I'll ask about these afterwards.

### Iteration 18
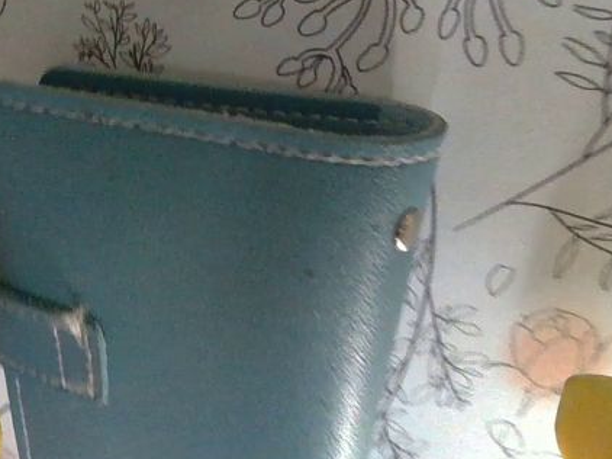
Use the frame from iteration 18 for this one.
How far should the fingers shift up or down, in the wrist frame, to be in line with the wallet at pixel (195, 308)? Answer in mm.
Up: 13 millimeters

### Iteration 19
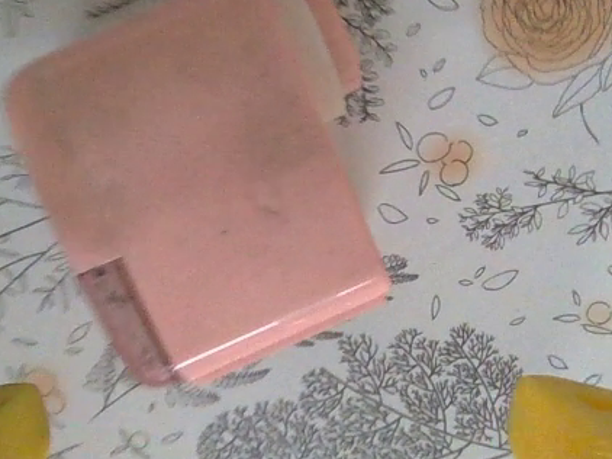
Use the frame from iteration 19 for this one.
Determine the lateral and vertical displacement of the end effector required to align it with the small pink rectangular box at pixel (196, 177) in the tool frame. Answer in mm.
Left: 16 millimeters, up: 24 millimeters
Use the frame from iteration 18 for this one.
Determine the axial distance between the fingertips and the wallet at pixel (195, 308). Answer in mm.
About 10 millimeters
